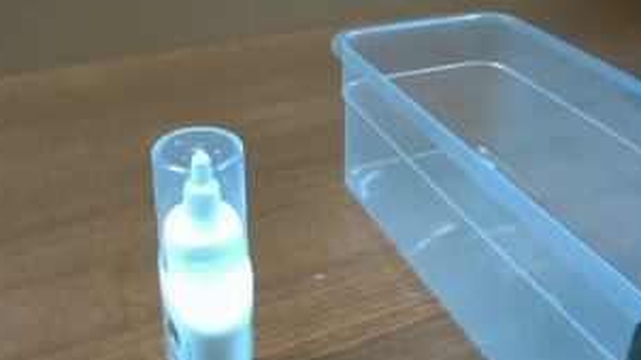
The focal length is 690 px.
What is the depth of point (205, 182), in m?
0.216
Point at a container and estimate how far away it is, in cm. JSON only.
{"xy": [522, 156], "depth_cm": 45.2}
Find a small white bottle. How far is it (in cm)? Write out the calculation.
Pixel: (196, 154)
Edge pixels: (164, 314), (251, 307)
Size in pixels = √((251 - 164)² + (314 - 307)²) = 87 px
True size ≈ 2.8 cm
Distance = focal length × true size / size in pixels = 690 × 2.8 / 87 = 22.2 cm
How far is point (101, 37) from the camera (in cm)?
60.5
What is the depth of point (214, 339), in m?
0.219
